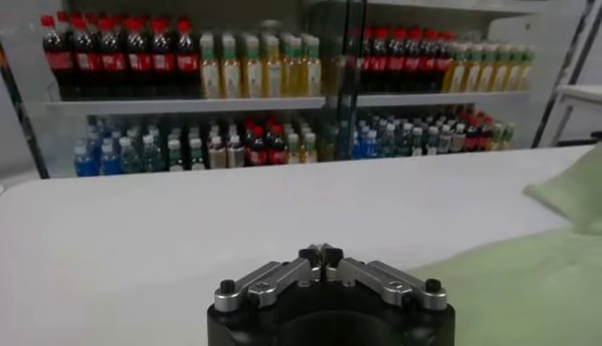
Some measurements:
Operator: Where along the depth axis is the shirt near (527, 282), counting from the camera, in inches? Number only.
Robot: 11
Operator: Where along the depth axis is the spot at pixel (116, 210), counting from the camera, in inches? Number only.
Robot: 13
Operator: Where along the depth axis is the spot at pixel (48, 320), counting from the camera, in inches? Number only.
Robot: 9
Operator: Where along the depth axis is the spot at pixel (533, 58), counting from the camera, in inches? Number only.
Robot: 52
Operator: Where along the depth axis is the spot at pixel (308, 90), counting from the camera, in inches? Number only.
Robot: 44
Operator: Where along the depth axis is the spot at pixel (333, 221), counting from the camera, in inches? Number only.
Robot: 13
